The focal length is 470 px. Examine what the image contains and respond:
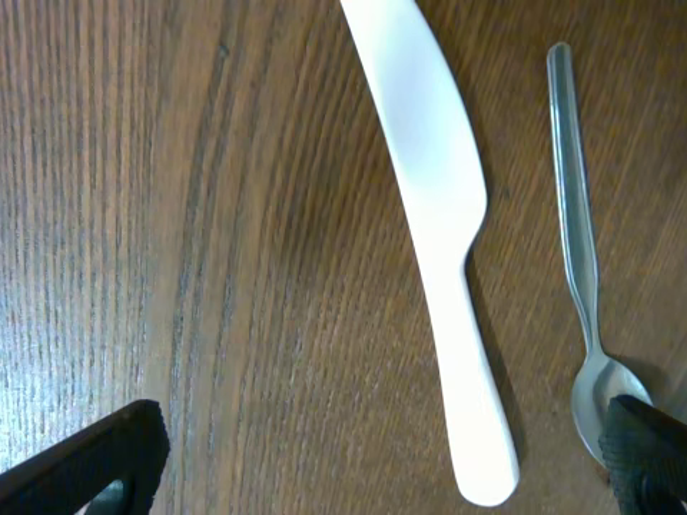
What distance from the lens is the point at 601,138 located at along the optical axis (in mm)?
124

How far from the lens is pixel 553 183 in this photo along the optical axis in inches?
5.00

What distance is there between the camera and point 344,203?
0.124 metres

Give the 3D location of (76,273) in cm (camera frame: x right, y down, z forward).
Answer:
(-6.7, 0.4, 12.4)

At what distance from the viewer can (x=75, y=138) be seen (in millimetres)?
112

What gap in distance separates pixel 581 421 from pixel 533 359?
3.5 centimetres

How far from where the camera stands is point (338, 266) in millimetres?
130

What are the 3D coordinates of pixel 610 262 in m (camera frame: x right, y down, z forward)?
(0.084, 0.002, 0.138)

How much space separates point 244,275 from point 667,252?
0.131 metres

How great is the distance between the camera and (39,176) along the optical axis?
0.115 m

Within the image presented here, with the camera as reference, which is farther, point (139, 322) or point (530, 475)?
point (530, 475)

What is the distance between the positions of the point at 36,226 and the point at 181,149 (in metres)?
0.040

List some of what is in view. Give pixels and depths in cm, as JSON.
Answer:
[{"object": "spoon", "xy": [584, 258], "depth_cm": 13.5}, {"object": "knife", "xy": [444, 215], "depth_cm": 12.6}]

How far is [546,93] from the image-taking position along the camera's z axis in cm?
11.8

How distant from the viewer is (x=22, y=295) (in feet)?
0.407

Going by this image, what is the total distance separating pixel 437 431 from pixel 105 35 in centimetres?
14.4

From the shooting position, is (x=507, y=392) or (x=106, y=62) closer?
(x=106, y=62)

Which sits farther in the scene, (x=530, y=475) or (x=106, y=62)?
(x=530, y=475)
